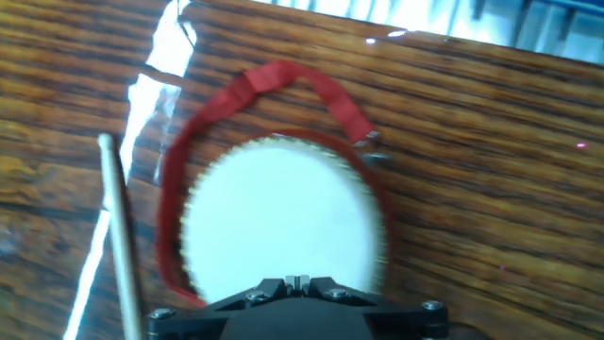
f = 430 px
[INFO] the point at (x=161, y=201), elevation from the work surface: 2.2 cm
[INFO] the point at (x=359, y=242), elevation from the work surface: 11.7 cm
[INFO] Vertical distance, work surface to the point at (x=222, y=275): 11.4 cm
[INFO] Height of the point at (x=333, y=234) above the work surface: 11.7 cm
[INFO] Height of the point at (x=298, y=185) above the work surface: 11.5 cm
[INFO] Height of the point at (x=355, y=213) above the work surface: 11.6 cm
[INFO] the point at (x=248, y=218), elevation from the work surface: 11.6 cm
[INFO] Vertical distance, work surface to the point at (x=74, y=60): 0.0 cm
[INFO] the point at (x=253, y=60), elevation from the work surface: 0.0 cm
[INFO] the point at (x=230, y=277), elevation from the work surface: 11.5 cm
